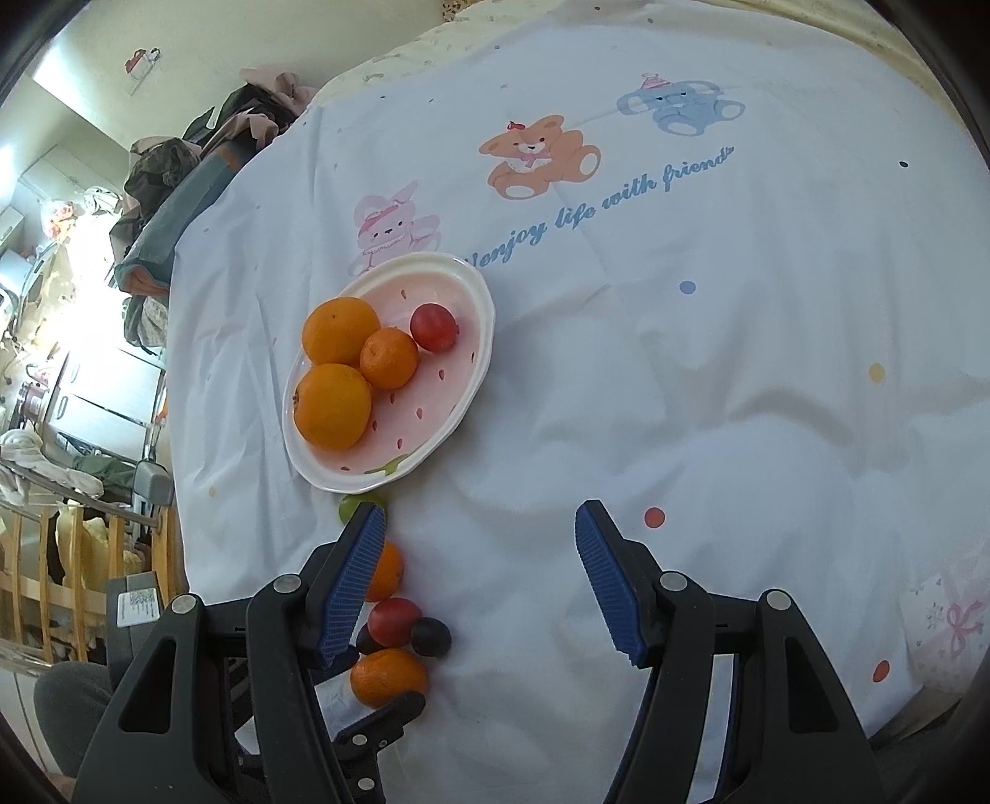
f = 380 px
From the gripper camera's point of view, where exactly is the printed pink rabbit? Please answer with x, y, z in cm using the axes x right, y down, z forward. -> (-9.2, -18.6, 35.3)
